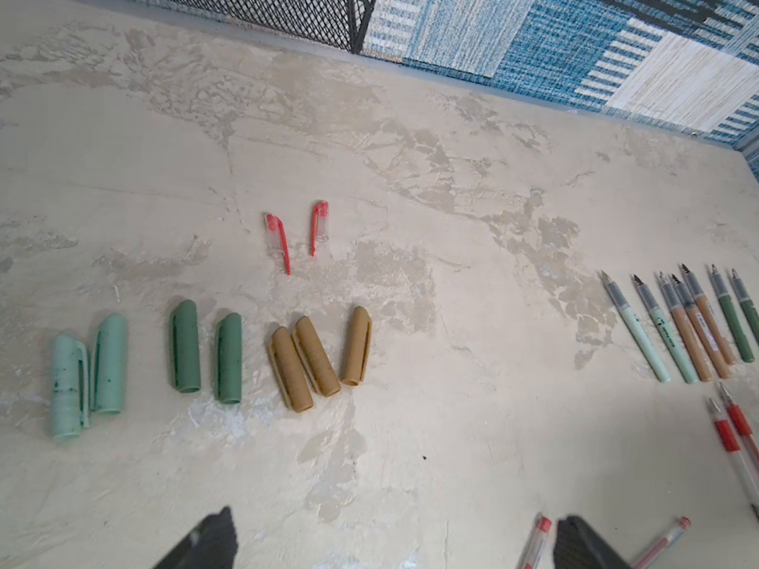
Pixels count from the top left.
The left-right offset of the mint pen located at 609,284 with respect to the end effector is 9.5 inches to the right.
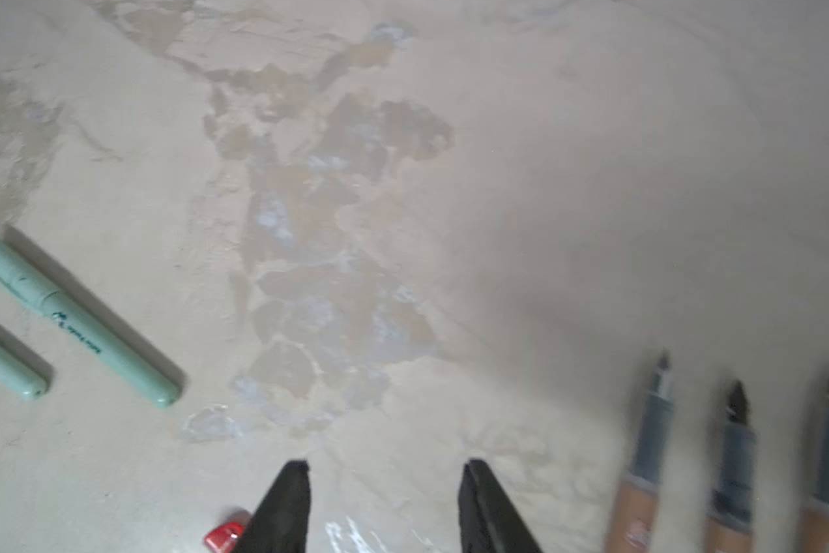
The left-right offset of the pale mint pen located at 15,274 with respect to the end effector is 7.0 inches to the left.
